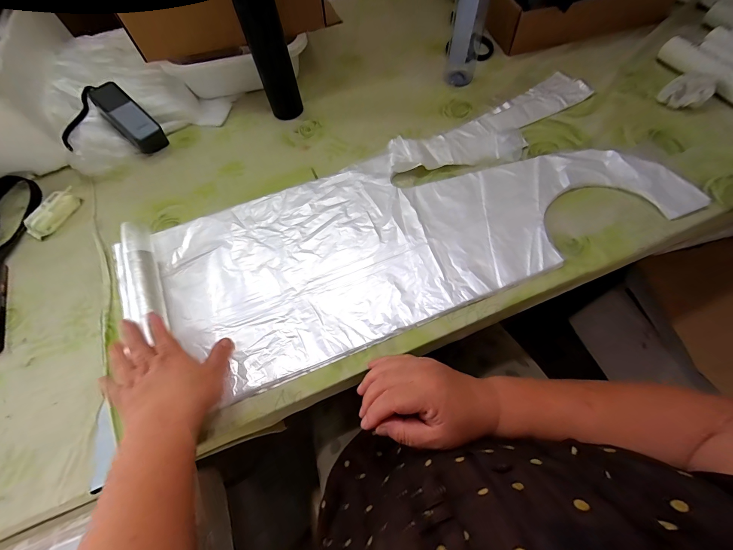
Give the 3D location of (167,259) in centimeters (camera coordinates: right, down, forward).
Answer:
(-31.4, -2.5, 48.5)

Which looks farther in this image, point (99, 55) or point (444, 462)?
point (99, 55)

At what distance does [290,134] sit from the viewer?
0.606 m

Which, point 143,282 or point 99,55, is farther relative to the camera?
point 99,55

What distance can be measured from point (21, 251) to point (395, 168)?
64.6 cm

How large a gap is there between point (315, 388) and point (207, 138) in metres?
0.525

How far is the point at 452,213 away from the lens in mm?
492

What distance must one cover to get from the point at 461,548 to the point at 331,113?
2.201 ft

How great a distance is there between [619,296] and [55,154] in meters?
1.291

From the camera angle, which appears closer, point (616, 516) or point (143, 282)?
point (616, 516)

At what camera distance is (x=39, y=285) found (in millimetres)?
488

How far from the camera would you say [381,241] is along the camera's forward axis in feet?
1.571

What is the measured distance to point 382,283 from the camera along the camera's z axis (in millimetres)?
449

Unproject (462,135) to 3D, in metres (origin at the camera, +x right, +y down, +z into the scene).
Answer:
(0.170, -0.247, 0.547)

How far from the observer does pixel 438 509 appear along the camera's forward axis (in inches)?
9.07

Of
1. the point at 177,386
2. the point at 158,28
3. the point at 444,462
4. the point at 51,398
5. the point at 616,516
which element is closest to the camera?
the point at 616,516

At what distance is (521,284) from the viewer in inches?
16.72

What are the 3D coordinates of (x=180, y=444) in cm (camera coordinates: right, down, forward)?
(-17.5, 15.9, 28.9)

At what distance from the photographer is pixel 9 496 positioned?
0.373 meters

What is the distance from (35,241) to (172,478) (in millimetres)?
525

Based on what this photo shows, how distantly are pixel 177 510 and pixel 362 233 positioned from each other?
0.381 metres

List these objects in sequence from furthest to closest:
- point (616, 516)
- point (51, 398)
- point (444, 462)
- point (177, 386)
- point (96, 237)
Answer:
point (96, 237) > point (51, 398) > point (177, 386) > point (444, 462) > point (616, 516)

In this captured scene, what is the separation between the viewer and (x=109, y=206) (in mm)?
548
